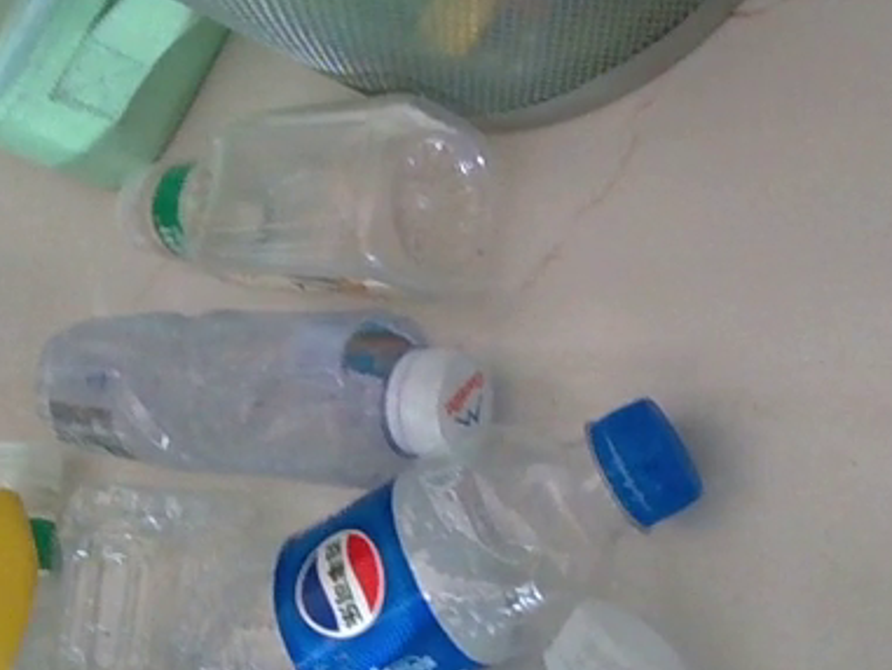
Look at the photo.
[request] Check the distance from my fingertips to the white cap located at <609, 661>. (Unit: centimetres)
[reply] 14.1 cm in a straight line.
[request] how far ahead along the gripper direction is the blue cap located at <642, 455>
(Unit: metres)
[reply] I'd say 0.111 m.
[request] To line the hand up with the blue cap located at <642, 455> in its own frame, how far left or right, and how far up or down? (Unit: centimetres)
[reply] Shift 4.0 cm right and 8.7 cm down.
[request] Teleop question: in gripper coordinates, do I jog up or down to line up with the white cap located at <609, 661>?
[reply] The gripper should go down.
